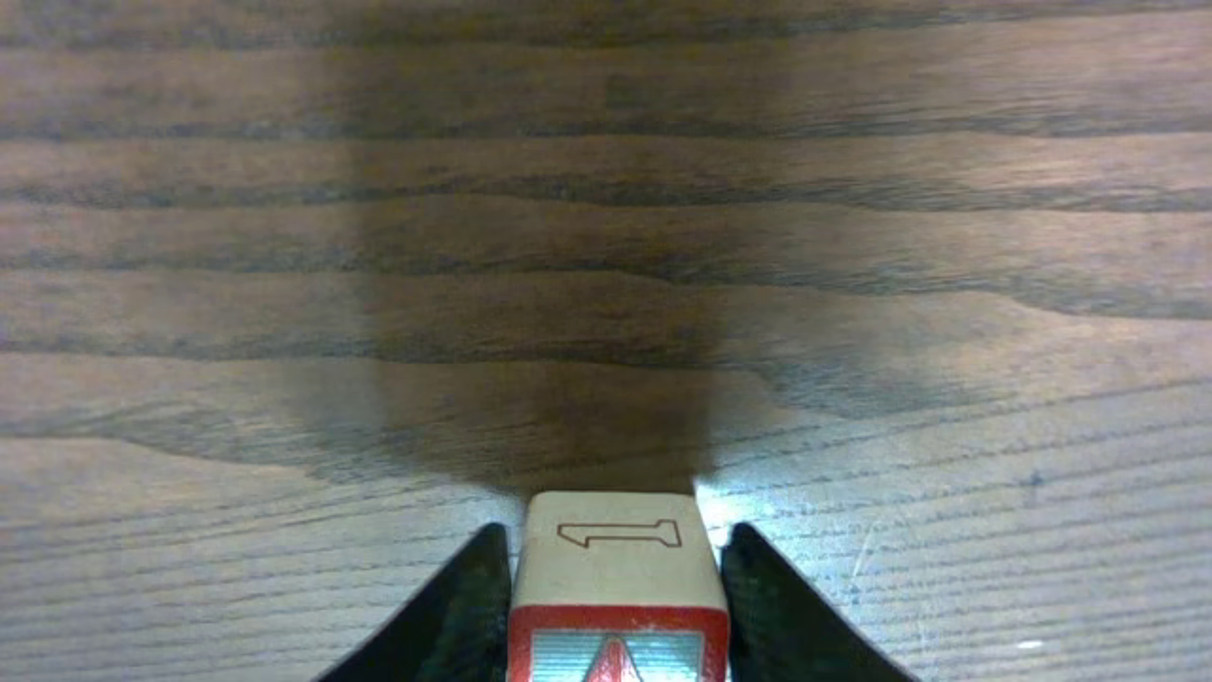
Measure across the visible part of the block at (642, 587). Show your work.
True span ≈ 2.9 cm
Edges: (516, 587), (722, 587)
Span in pixels = 722 - 516 = 206 px
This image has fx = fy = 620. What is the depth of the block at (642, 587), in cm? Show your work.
Distance = focal length * true span / span in pixels = 620 * 2.9 / 206 = 8.7 cm
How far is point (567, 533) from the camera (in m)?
0.10
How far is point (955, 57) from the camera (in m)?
0.09
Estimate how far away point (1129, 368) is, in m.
0.11
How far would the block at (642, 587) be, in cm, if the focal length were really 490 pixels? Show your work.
Distance = focal length * true span / span in pixels = 490 * 2.9 / 206 = 6.9 cm
